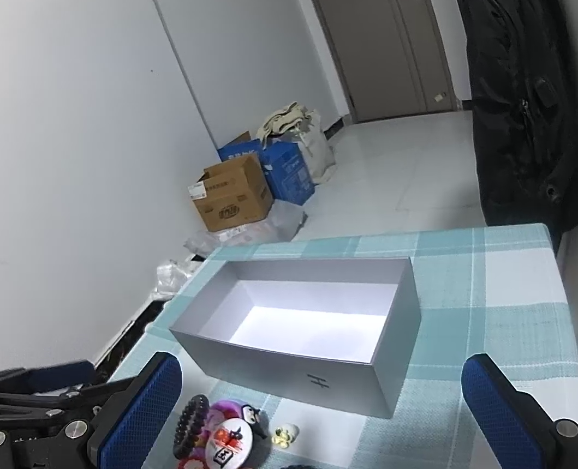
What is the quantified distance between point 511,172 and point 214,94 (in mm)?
1399

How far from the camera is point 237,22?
1580 mm

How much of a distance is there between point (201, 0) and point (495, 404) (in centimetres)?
184.0

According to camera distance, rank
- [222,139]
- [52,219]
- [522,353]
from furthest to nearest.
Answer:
[222,139]
[52,219]
[522,353]

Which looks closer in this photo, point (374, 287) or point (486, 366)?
point (486, 366)

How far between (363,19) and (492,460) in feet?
8.493

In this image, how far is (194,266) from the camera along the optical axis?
3.941 ft

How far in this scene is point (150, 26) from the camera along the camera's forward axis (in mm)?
1138

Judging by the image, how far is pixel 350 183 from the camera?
1.602 meters

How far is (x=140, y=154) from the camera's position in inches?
46.00

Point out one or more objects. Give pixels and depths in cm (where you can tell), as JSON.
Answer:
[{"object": "purple ring", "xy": [227, 409]}, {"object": "black beaded bracelet", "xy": [189, 425]}, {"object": "tiny pale trinket", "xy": [284, 436], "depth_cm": 19.9}, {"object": "open white box", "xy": [391, 317], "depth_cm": 18.7}, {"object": "cardboard carton", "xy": [233, 198], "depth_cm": 125.1}, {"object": "round white badge", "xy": [228, 445], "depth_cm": 18.3}]

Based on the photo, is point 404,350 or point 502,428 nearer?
point 502,428

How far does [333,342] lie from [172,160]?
1212 millimetres

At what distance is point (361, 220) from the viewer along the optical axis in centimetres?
127.9

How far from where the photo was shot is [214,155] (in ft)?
4.862

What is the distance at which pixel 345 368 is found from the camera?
174mm

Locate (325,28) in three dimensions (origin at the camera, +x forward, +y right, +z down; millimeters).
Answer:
(2198, 230, -1572)

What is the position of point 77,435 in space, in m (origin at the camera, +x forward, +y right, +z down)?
(0.058, -0.052, 0.046)
